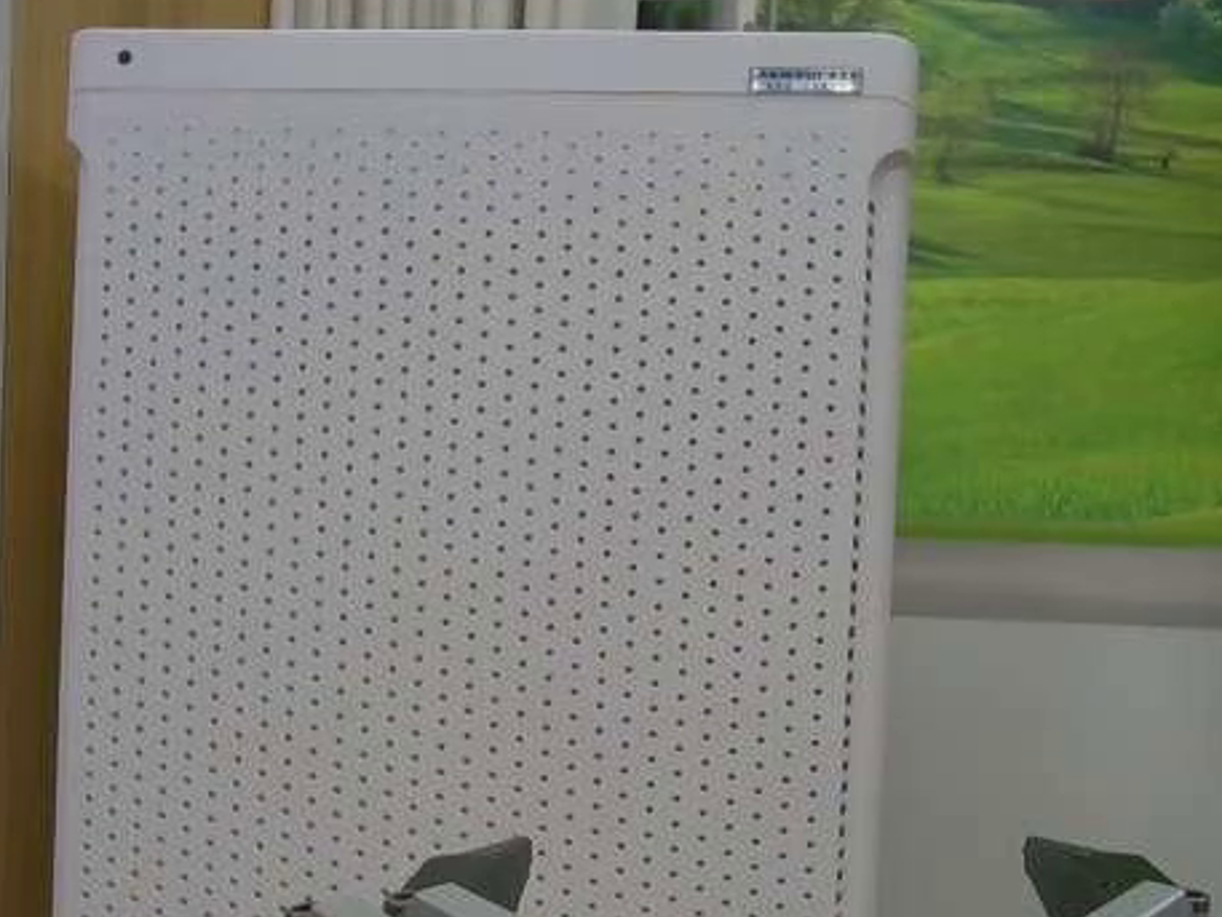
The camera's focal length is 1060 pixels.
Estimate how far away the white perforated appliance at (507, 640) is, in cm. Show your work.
Real size ≈ 53.0 cm
Edges: (65, 630), (880, 649)
Apparent size = √((880 − 65)² + (649 − 630)²) = 815 px
Depth = focal length × real size ÷ apparent size = 1060 × 53.0 ÷ 815 = 68.9 cm
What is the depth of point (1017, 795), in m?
1.143
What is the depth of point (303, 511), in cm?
67.0
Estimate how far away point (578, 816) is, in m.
0.660
